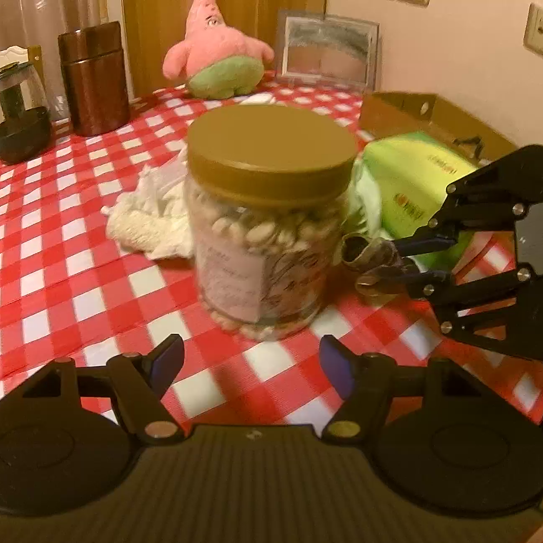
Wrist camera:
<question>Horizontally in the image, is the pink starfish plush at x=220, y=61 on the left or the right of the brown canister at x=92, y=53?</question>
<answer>right</answer>
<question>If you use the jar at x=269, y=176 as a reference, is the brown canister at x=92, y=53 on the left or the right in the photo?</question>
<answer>left</answer>
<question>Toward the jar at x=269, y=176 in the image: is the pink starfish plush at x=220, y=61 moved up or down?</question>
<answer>down</answer>
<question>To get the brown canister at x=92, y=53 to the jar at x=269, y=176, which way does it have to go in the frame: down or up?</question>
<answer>down</answer>
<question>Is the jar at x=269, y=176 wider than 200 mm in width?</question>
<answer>no</answer>
